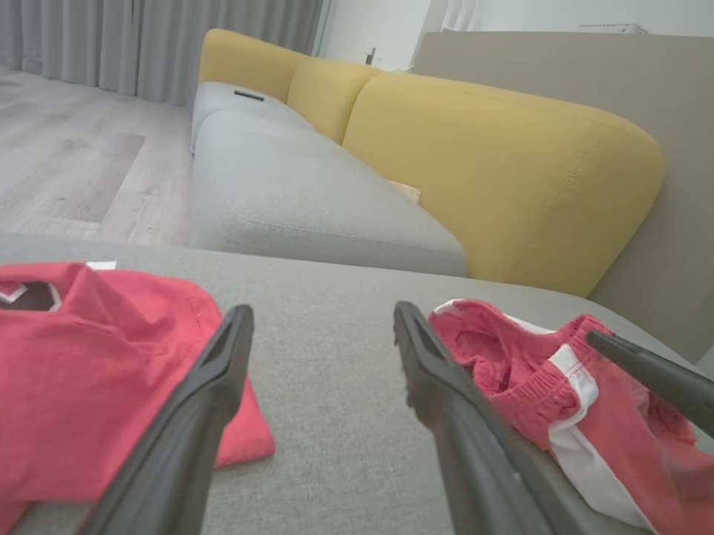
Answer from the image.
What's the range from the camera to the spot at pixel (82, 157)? 145.8 centimetres
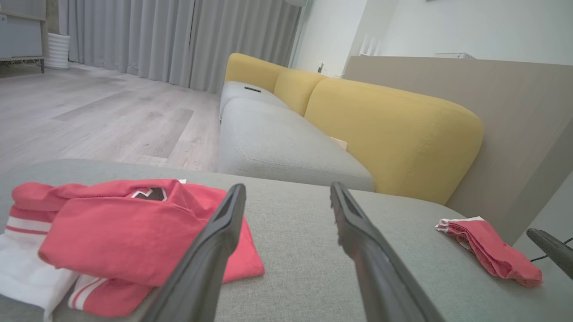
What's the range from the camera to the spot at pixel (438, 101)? 77.9 centimetres
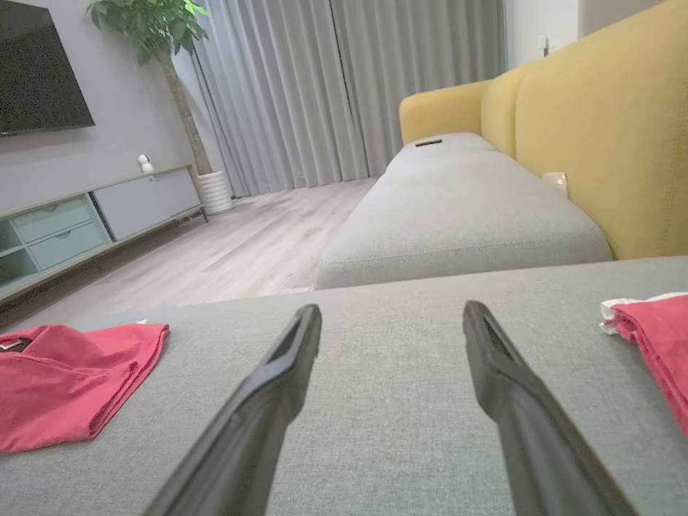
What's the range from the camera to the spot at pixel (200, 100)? 389.8 centimetres
